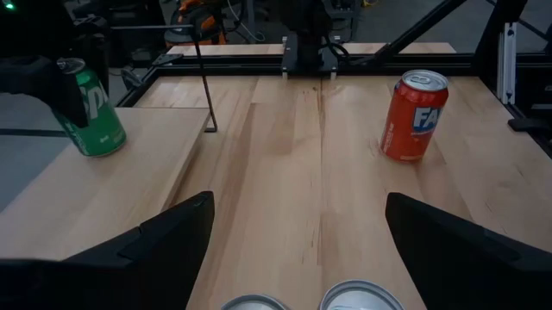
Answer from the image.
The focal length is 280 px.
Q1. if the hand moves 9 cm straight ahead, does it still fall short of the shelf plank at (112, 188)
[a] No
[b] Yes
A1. b

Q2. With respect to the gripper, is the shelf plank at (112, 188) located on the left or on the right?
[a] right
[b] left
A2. b

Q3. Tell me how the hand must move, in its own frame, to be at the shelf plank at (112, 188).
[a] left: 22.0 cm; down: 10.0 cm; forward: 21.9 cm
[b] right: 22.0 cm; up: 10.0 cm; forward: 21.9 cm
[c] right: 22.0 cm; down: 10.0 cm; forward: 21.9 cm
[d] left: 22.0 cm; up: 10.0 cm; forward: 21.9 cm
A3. a

